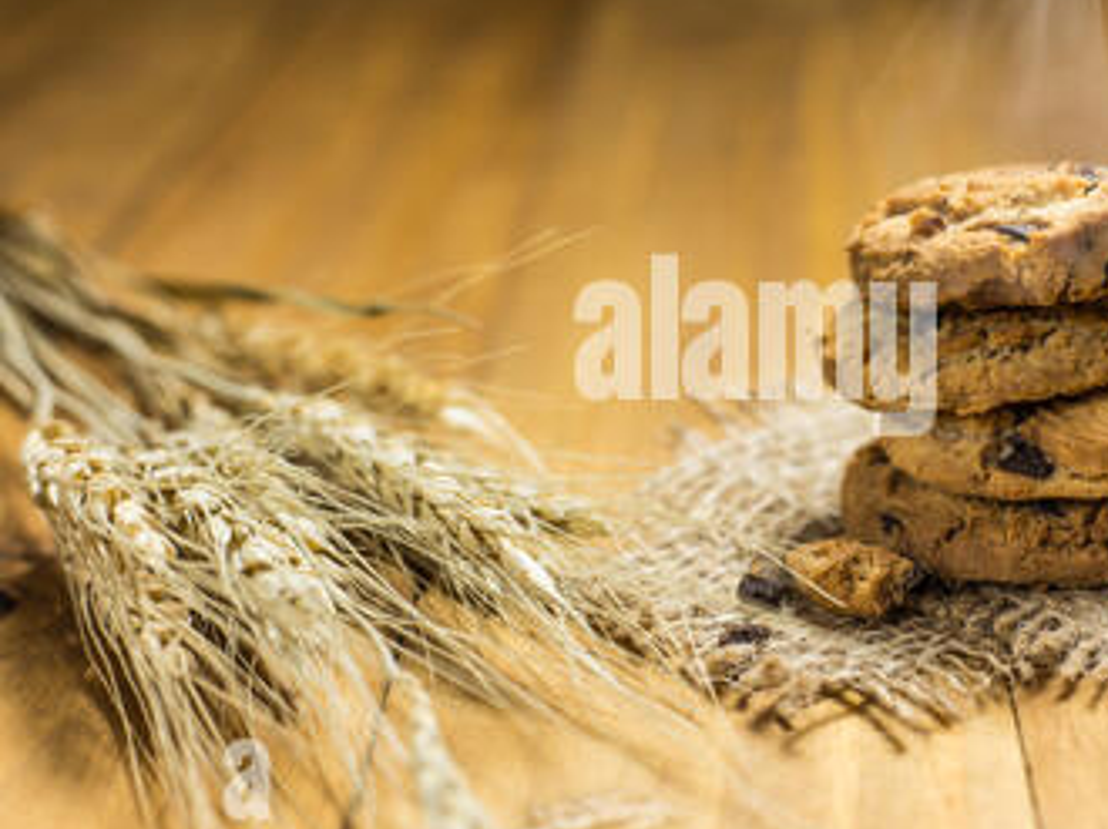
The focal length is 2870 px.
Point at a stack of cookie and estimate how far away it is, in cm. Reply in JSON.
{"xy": [1032, 384], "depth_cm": 46.6}
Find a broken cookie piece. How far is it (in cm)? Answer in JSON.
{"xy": [851, 578], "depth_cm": 47.3}
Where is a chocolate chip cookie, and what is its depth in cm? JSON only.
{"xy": [1092, 434], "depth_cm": 46.8}
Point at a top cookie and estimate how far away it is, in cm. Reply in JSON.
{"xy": [1022, 233], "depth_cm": 45.8}
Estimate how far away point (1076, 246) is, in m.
0.458
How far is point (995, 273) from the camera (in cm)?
45.7
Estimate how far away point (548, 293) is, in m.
0.648
